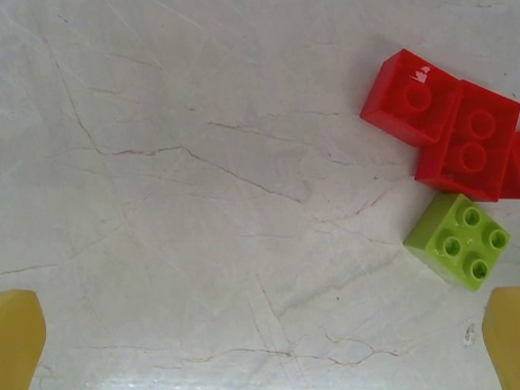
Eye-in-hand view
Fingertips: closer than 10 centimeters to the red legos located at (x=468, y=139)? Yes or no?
No.
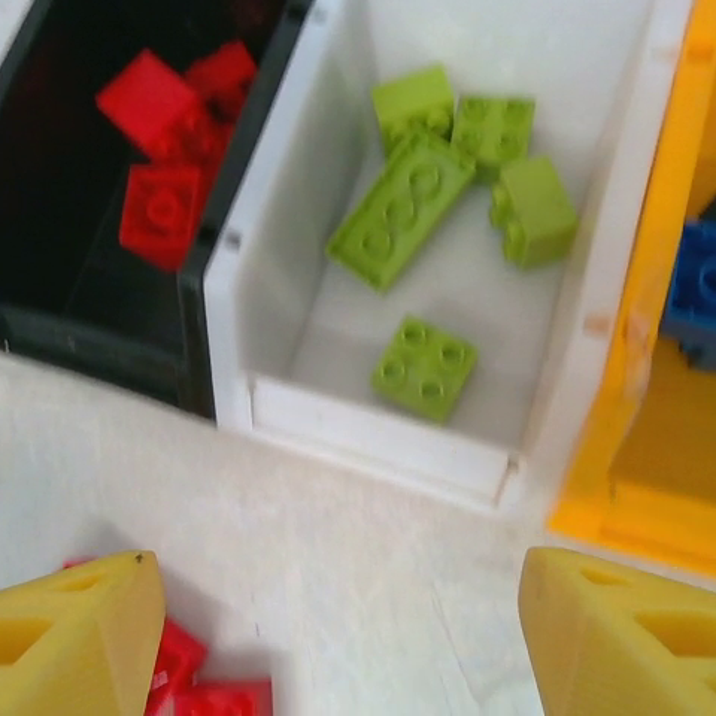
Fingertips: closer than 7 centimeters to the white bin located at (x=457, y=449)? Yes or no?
No.
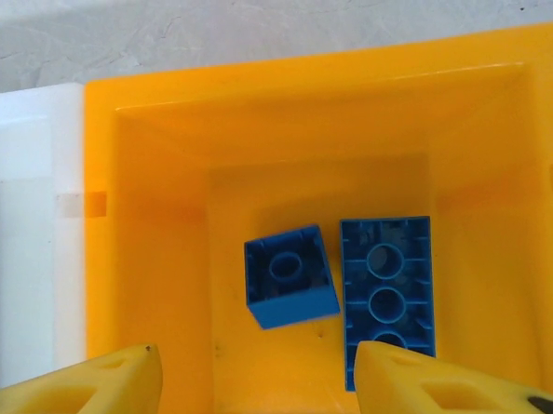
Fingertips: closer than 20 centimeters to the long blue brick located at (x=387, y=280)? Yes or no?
Yes.
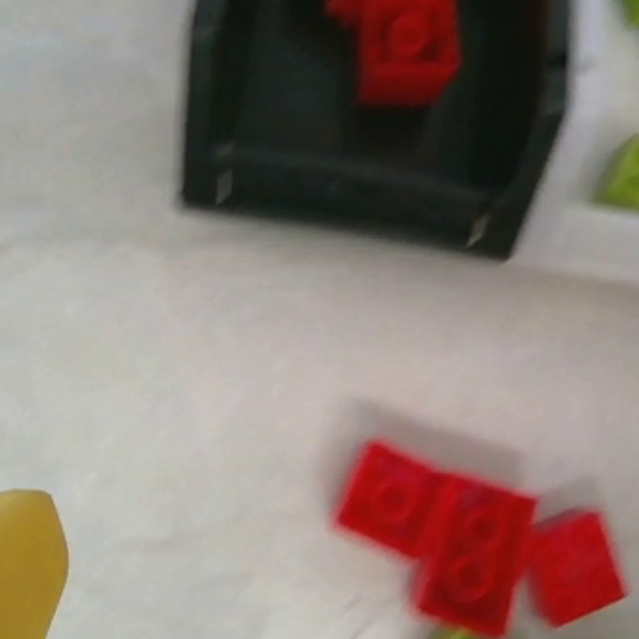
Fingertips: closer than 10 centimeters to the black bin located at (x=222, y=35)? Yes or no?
No.
